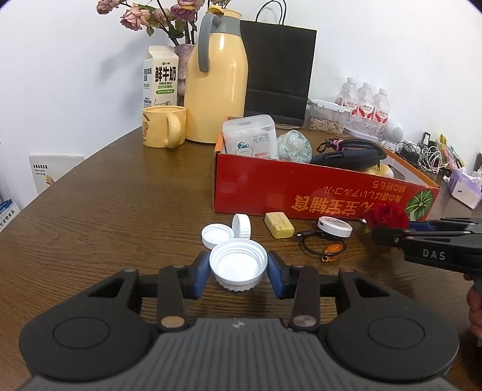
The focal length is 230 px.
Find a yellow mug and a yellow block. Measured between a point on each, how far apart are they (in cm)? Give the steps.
Yellow mug: at (163, 122), depth ≈ 40.5 cm
Yellow block: at (282, 228), depth ≈ 22.3 cm
Offset in the image plane ≈ 26.4 cm
Depth offset = 40.5 - 22.3 = 18.2 cm
Distance = √(offset in the image plane² + depth offset²) = √(26.4² + 18.2²) = 32.1 cm
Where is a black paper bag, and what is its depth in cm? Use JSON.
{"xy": [280, 52], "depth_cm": 49.6}
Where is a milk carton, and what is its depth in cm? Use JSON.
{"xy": [161, 63], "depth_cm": 45.6}
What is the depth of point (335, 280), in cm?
9.8
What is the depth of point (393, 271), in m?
0.192
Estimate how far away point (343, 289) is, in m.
0.080
